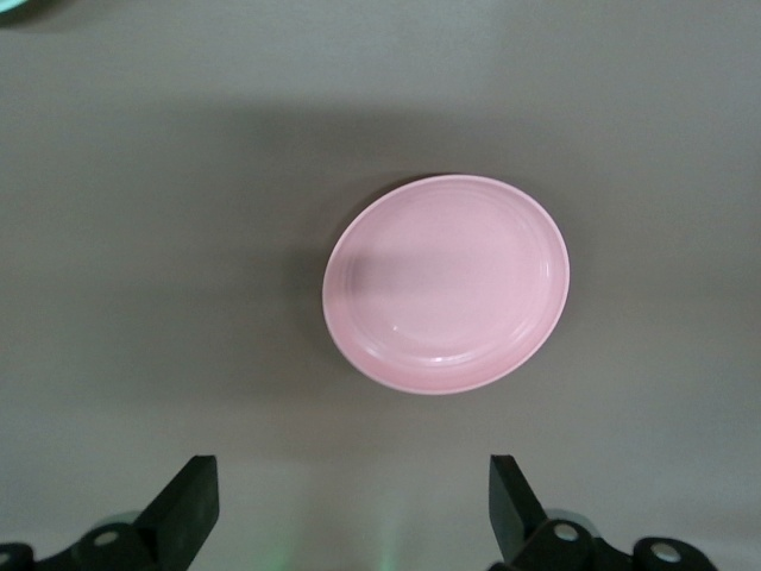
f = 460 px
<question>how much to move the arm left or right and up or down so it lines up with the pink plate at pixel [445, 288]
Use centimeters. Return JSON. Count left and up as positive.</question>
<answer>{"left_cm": -6.1, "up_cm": 4.4}</answer>
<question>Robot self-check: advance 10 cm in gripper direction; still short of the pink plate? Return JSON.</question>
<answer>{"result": true}</answer>
